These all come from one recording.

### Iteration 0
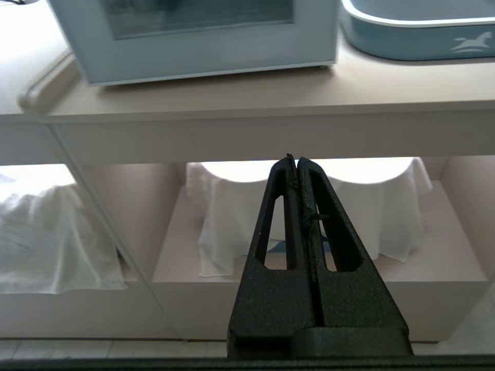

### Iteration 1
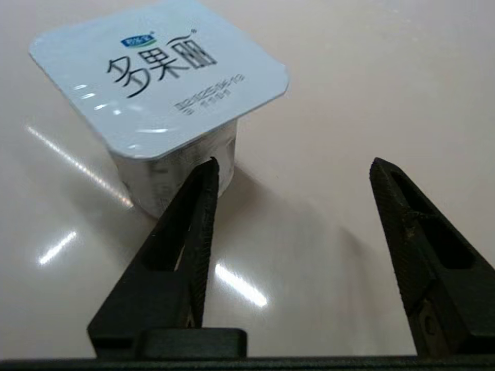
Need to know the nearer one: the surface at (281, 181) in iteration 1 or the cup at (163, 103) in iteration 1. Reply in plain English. Going with the cup at (163, 103) in iteration 1.
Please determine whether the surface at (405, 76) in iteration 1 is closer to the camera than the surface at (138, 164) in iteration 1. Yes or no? No
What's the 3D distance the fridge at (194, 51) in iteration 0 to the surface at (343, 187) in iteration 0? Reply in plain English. 39.7 centimetres or so.
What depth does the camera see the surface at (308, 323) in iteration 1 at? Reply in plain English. Its depth is about 13.3 centimetres.
